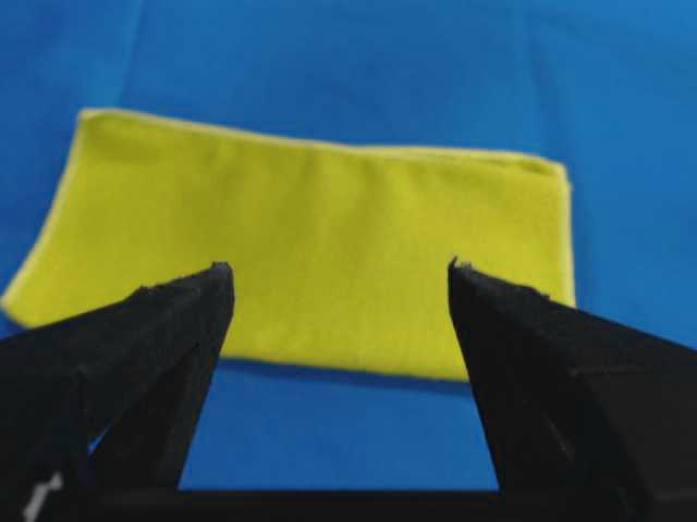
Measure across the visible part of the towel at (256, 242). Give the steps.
Real span ≈ 28.3 cm
Endpoints: (46, 220), (573, 277)
Span in the image = √((573 - 46)² + (277 - 220)²) = 530 px
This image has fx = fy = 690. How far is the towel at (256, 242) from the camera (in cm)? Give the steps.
Depth = focal length · real span / span in the image = 690 · 28.3 / 530 = 36.8 cm
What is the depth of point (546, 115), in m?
0.408
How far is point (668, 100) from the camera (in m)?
0.402
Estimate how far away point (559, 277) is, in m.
0.361
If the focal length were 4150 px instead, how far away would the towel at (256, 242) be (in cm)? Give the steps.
Depth = focal length · real span / span in the image = 4150 · 28.3 / 530 = 221.6 cm
